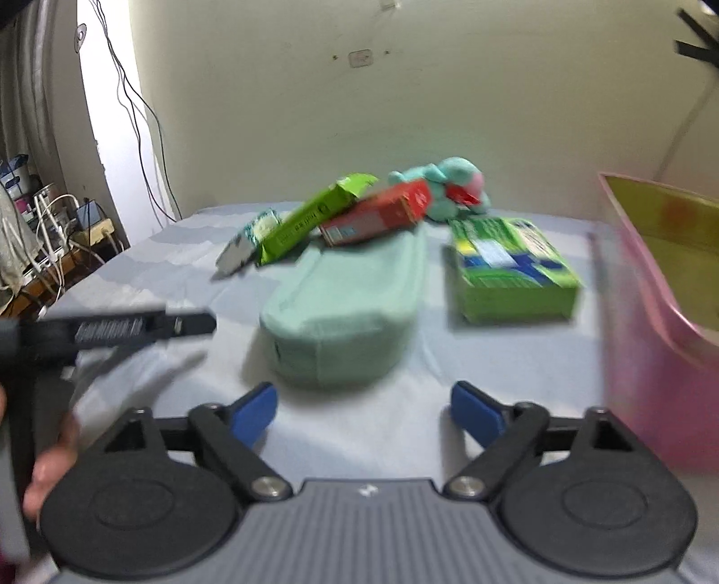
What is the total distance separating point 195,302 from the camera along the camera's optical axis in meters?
0.286

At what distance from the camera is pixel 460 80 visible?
1.056 feet

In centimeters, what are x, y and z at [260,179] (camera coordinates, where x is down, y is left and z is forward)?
(-22.7, 18.7, 53.8)

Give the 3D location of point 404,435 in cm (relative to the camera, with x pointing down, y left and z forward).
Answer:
(6.1, -1.8, 15.2)

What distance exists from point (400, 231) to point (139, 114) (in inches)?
28.73

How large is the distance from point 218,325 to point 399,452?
17.8 centimetres

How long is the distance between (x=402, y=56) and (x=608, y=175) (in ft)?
0.921

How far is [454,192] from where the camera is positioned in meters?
0.345

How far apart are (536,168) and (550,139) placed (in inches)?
1.64

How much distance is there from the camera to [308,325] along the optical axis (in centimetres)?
17.3

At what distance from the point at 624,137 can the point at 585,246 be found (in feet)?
0.510

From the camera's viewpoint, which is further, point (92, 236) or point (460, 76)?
point (92, 236)

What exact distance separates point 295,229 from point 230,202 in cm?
38.1

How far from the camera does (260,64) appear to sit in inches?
15.99

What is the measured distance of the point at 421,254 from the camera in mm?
233

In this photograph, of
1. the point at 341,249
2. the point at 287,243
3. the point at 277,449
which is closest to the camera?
the point at 277,449

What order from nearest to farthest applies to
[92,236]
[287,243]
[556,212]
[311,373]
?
[311,373] → [287,243] → [556,212] → [92,236]

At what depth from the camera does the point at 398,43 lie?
0.321 metres

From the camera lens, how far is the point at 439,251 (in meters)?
0.304

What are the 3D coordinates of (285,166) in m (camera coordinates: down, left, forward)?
(-0.231, 0.132, 0.502)

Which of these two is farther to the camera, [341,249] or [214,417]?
[341,249]

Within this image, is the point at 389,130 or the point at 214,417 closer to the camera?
the point at 214,417

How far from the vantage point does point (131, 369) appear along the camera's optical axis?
215mm
